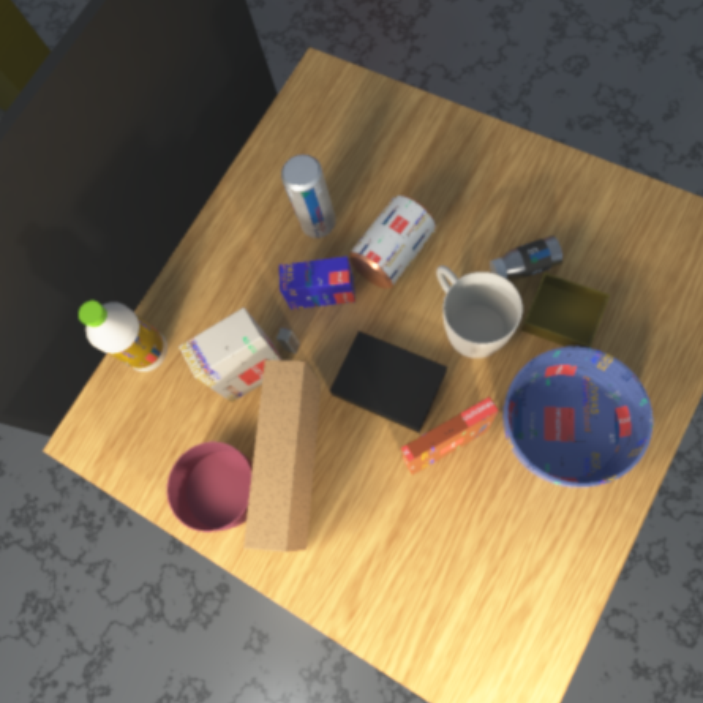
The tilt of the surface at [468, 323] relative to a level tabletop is 0°.
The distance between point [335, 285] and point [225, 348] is 17.7 centimetres.
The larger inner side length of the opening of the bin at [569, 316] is 8.3 centimetres.
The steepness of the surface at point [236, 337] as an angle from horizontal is 0°.
